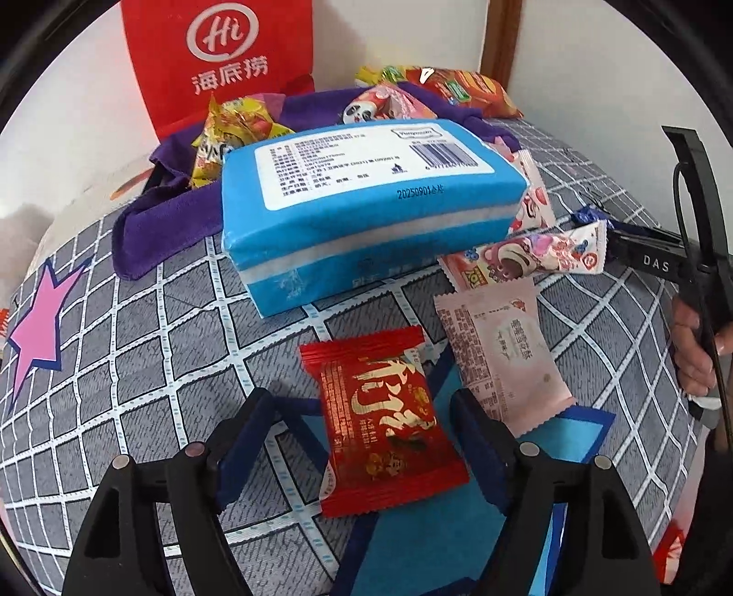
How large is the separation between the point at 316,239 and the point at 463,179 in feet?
0.236

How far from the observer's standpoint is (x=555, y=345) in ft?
0.401

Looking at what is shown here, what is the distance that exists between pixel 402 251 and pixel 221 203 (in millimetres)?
123

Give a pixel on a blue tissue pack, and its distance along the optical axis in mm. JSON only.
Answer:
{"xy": [362, 202], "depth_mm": 102}

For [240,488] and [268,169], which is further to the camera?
[268,169]

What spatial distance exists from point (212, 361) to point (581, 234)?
22.4 centimetres

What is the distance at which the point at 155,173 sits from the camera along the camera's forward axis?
0.182m

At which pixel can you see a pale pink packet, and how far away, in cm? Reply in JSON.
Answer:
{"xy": [500, 353], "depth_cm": 11.0}

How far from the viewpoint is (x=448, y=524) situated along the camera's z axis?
0.266ft

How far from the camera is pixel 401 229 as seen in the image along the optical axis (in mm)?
120

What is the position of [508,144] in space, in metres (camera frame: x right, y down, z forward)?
(0.135, -0.160, 0.195)

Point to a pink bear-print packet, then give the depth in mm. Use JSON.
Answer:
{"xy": [527, 257], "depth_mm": 129}

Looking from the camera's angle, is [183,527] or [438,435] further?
[438,435]

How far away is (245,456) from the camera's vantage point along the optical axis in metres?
0.076

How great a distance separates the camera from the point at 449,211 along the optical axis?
0.121 m

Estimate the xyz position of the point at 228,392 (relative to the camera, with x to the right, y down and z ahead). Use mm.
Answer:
(-59, 33, 112)

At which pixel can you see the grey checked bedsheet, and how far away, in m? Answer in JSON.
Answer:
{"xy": [138, 349], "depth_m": 0.122}

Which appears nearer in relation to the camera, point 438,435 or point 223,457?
point 223,457

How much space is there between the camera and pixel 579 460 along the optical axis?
8.9 cm

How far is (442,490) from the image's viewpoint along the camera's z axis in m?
0.084

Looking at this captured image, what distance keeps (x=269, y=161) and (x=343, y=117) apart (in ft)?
0.439

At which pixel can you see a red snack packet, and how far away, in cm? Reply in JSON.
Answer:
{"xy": [385, 427], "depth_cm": 9.2}
